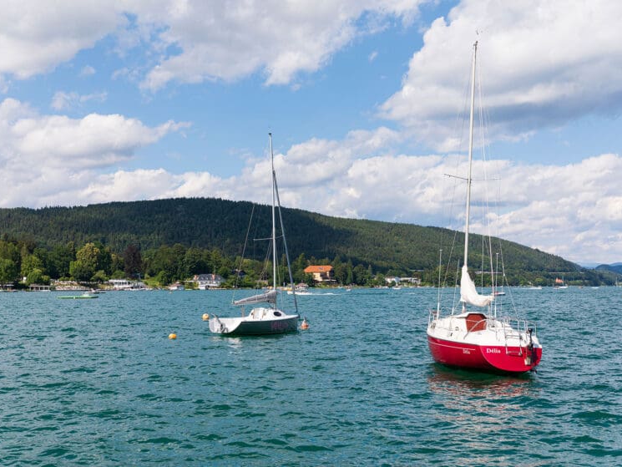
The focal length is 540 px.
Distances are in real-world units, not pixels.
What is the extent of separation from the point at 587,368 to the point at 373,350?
17137 mm

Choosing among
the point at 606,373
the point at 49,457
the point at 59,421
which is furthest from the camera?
the point at 606,373

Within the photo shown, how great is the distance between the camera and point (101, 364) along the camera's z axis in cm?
4105

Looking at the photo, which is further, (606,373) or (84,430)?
(606,373)

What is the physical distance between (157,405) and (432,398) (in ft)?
47.8

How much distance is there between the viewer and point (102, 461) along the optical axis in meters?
19.6

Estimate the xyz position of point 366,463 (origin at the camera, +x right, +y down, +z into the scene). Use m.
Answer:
(2.00, 8.24, 19.31)

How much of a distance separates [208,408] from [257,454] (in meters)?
7.72

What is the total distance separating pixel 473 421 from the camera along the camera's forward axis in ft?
81.0

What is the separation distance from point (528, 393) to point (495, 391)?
173 centimetres

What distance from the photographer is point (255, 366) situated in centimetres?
4002

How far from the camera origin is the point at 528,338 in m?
32.1

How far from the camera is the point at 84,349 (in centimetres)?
4985

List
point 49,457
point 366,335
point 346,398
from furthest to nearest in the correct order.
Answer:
1. point 366,335
2. point 346,398
3. point 49,457

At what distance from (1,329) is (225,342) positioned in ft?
110

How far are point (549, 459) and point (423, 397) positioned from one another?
391 inches

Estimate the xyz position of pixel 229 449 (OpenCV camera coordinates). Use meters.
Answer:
(-3.19, 8.40, 20.97)

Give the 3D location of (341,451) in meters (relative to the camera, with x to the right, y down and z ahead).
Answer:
(1.15, 8.37, 20.67)

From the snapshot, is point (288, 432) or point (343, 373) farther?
point (343, 373)

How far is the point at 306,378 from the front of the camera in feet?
115

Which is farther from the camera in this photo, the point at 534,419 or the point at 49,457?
the point at 534,419

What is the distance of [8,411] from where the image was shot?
26804mm

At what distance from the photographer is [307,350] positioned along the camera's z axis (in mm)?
48212
